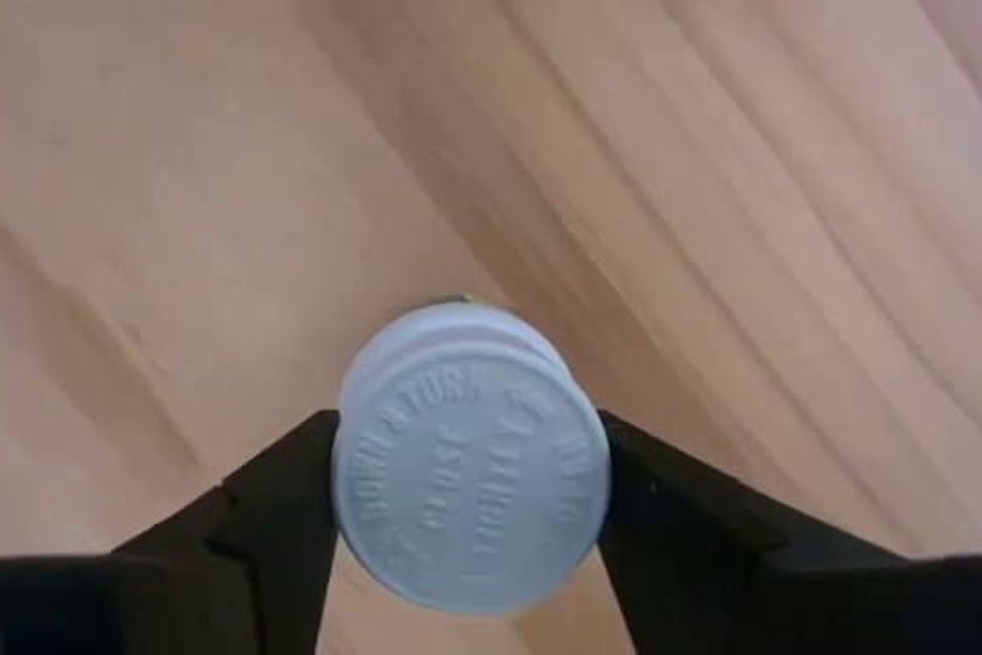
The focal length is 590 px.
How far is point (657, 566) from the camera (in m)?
0.079
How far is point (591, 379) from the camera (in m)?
0.183
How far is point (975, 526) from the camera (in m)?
0.184
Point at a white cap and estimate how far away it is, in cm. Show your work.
Position in the image: (471, 455)
Edge pixels: (333, 457), (608, 457)
Size in pixels = 608 − 333 = 275 px
Actual size ≈ 4.2 cm
Depth = focal length × actual size ÷ size in pixels = 590 × 4.2 ÷ 275 = 9.0 cm
